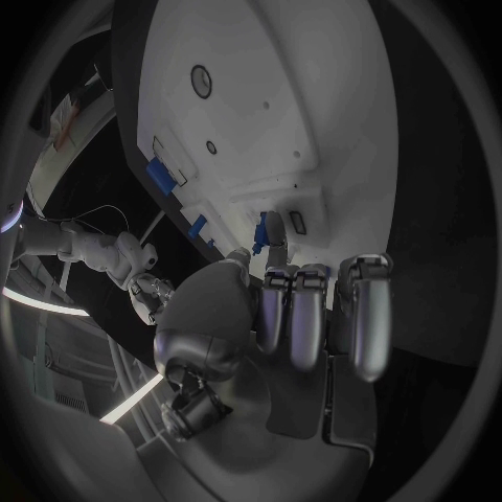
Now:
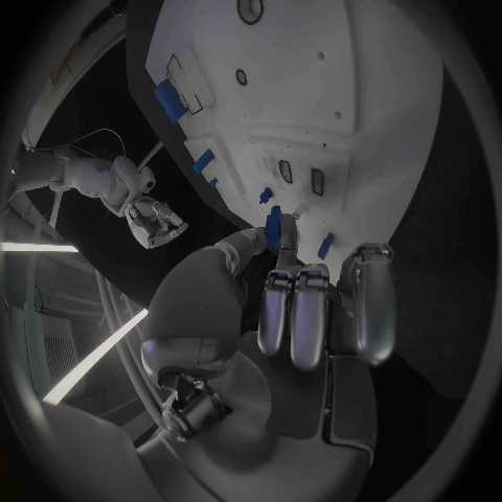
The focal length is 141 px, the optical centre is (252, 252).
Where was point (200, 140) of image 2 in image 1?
[192, 207]
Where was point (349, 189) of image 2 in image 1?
[330, 219]
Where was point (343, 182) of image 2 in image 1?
[321, 215]
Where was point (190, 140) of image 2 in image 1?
[185, 208]
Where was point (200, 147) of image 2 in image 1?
[193, 214]
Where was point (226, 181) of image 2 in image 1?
[221, 240]
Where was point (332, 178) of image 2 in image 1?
[309, 214]
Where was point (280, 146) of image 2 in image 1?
[258, 200]
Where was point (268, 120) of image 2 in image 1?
[241, 180]
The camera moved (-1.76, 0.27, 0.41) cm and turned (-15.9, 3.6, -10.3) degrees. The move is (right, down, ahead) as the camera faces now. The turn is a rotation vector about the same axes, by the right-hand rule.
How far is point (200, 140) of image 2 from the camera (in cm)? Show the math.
In image 1: (192, 207)
Lens distortion: too large to triangulate
Estimated depth ≈ 20.3 cm
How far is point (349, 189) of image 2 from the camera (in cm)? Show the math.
In image 1: (330, 219)
Lens distortion: too large to triangulate
Estimated depth ≈ 9.8 cm
